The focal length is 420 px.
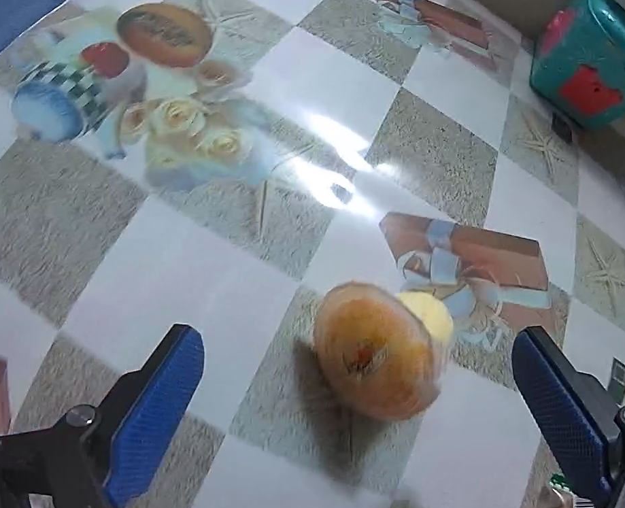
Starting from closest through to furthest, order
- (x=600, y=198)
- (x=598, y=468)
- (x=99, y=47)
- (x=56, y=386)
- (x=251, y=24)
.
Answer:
(x=598, y=468)
(x=56, y=386)
(x=99, y=47)
(x=251, y=24)
(x=600, y=198)

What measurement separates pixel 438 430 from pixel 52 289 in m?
0.151

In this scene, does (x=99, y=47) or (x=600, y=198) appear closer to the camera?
(x=99, y=47)

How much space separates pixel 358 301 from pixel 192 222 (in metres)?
0.067

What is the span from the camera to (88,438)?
0.229ft

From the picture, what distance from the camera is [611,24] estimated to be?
172 mm

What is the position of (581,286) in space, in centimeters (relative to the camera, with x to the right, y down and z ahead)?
(14.6, 2.1, 19.5)

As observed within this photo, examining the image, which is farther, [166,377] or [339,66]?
[339,66]

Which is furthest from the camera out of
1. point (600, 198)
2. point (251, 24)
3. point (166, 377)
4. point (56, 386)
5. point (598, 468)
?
point (600, 198)

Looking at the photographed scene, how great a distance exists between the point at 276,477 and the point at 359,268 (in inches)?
3.32

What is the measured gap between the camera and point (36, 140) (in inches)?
5.43

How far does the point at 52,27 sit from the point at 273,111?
12.4 cm

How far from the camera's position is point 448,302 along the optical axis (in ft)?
0.551

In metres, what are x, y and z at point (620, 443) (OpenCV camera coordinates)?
(0.059, 0.040, 0.060)

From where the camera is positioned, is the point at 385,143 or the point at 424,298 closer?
the point at 424,298

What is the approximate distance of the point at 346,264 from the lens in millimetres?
161

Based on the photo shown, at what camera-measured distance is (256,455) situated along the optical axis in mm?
128

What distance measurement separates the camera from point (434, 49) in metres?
0.225

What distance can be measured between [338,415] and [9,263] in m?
0.130

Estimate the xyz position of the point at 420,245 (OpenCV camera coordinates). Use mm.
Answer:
(46, -3, 173)

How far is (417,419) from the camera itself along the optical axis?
14.8cm

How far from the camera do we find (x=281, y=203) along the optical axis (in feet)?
0.529

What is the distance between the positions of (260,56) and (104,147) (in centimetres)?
8.6
